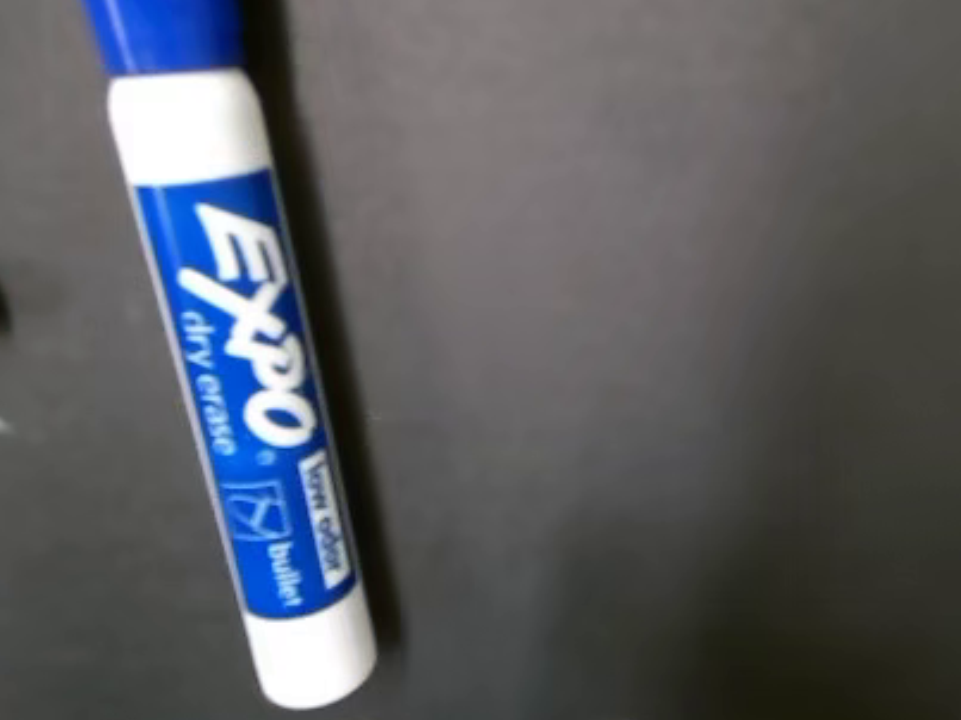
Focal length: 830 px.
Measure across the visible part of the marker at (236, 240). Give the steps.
Physical span ≈ 1.6 cm
Opposite edges: (151, 264), (284, 228)
Span in pixels = sqrt((284 - 151)^2 + (264 - 228)^2) = 138 px
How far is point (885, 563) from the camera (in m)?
0.133
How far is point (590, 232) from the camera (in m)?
0.113
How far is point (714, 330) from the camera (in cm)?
11.8
